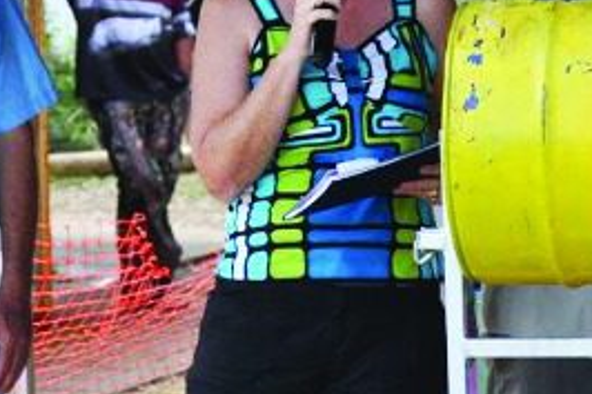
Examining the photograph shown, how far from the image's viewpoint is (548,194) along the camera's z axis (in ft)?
11.5

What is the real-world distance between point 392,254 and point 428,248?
1.18 ft

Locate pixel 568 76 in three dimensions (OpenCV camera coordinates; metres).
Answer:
(0.41, -0.18, 3.52)

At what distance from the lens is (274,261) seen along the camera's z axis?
13.6ft

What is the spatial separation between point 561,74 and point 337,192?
1.82 ft

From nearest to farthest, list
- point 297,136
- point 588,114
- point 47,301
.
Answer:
point 588,114 → point 297,136 → point 47,301

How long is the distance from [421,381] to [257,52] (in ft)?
2.18

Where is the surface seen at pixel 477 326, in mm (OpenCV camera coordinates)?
(353, 251, 4564)

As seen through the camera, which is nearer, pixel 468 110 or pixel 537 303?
pixel 468 110

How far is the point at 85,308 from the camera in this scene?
10.7 metres

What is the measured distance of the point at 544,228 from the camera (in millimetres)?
3532

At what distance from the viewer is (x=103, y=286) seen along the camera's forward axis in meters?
10.0

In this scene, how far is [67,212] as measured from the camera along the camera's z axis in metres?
15.3

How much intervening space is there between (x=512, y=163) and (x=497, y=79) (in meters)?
0.14

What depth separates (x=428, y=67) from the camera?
168 inches

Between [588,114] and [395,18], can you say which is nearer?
[588,114]

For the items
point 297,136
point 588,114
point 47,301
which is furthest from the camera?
point 47,301

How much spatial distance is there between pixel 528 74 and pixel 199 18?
3.00ft

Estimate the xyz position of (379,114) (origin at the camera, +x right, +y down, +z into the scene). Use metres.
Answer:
(0.15, -0.15, 4.16)

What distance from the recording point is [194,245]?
1372cm

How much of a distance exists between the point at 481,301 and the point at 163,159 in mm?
6951

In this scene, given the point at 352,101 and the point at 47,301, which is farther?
the point at 47,301

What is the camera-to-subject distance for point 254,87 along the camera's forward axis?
13.5 feet
